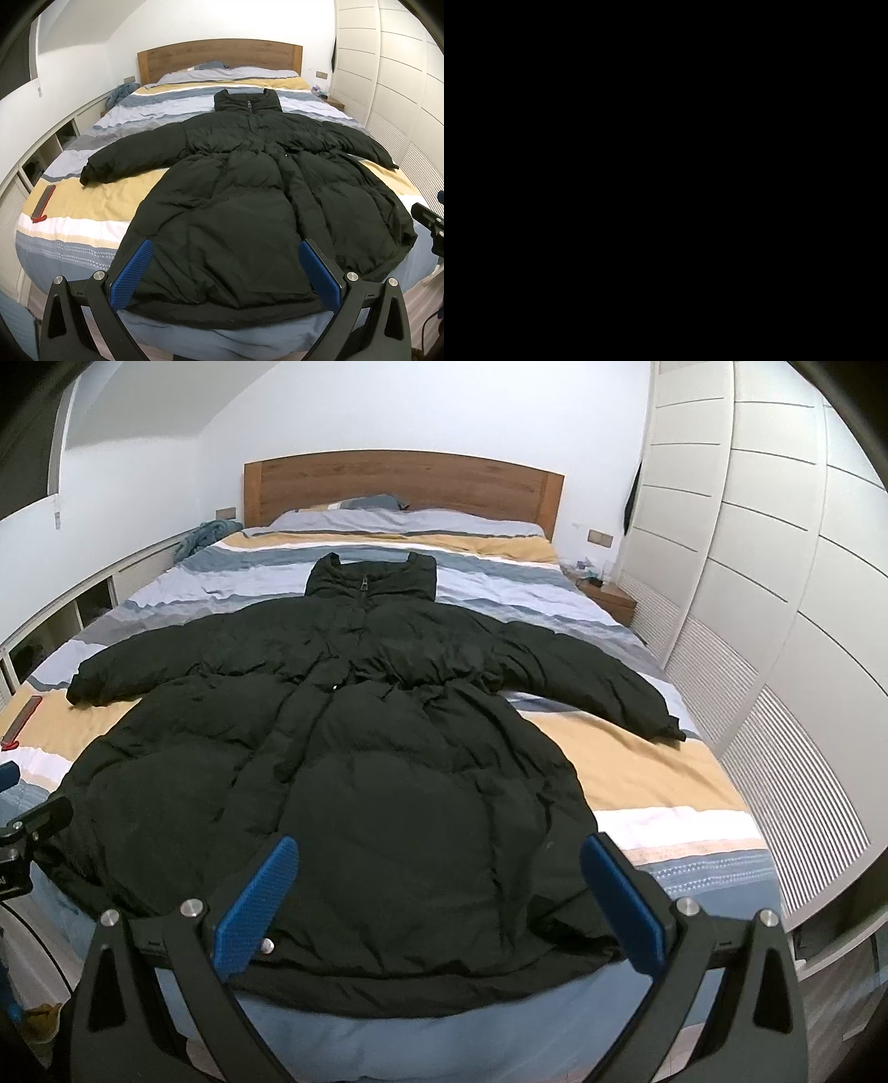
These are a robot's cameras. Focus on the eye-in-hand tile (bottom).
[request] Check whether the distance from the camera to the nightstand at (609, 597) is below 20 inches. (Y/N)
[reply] N
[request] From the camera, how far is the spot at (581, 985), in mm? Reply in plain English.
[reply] The distance between the lens and the spot at (581, 985) is 202 millimeters.
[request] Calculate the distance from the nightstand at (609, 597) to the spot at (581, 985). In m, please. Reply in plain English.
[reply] The Euclidean distance from the nightstand at (609, 597) to the spot at (581, 985) measures 1.785 meters.
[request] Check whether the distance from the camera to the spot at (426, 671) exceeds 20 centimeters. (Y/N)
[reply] Y
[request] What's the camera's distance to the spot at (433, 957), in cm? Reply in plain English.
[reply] In this image, the depth of the spot at (433, 957) is roughly 18.4 centimeters.
